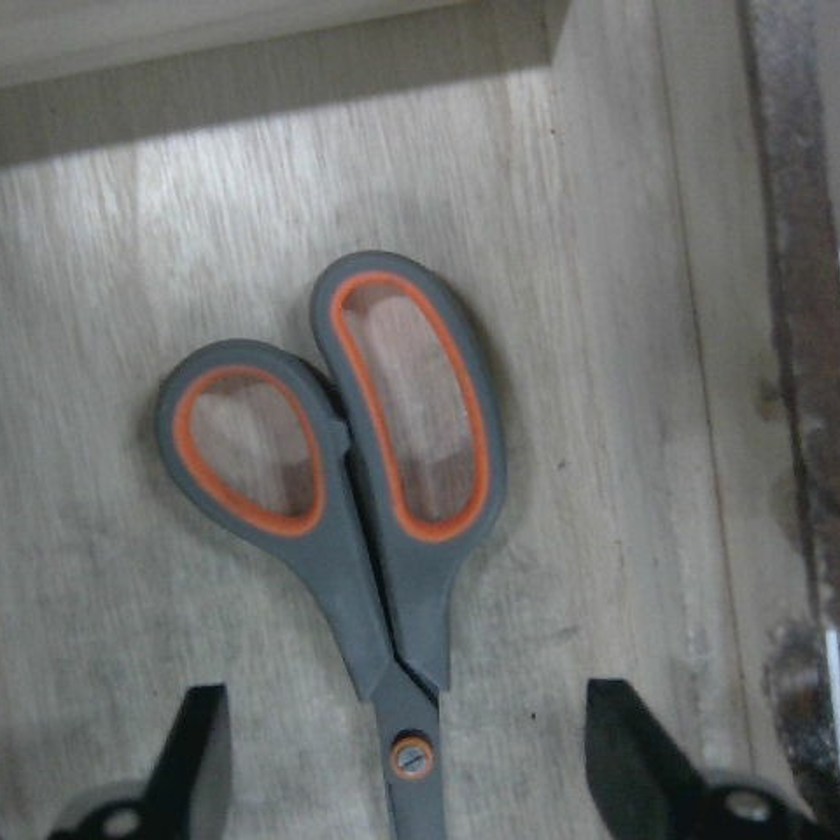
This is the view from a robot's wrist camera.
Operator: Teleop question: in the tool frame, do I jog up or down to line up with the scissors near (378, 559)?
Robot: up
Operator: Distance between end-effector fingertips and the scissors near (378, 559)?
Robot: 0.043 m
